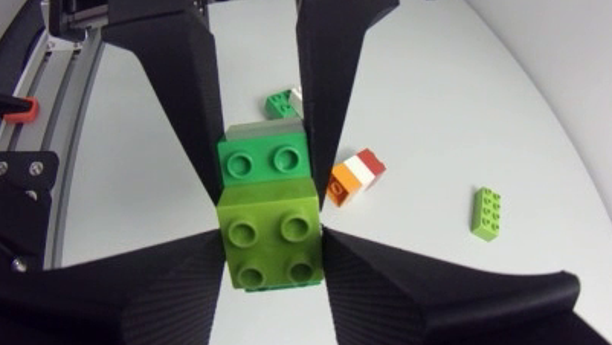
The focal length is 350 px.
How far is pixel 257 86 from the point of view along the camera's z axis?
16.54 inches

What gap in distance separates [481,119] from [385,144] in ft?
0.72

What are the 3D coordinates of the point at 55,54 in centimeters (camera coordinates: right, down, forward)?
(-29.3, -13.5, 31.3)

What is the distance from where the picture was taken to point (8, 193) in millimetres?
178

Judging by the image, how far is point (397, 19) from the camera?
0.64 m

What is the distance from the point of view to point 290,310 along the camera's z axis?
0.28 metres

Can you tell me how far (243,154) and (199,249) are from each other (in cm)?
4.2

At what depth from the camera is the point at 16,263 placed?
0.19m

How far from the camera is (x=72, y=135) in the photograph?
0.941ft

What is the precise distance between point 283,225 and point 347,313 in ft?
0.11

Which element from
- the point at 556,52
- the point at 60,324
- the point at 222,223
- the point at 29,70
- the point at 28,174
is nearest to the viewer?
the point at 60,324

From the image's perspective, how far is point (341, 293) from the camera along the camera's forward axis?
0.08m

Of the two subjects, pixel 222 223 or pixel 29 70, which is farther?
pixel 29 70

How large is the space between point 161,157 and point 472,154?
1.340ft

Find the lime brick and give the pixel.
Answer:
(278,238)

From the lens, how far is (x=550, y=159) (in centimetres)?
52.6

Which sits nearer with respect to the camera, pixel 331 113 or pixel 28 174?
pixel 331 113

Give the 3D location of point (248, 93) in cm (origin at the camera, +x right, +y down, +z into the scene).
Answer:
(-7.0, -9.5, 40.9)
